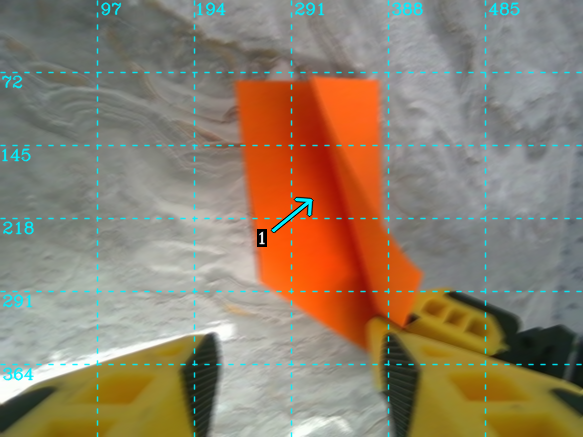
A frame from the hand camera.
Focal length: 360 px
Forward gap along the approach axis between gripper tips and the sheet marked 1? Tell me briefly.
4.2 inches along the approach axis.
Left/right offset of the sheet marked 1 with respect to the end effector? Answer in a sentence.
My estimate is 0.2 inches to the right.
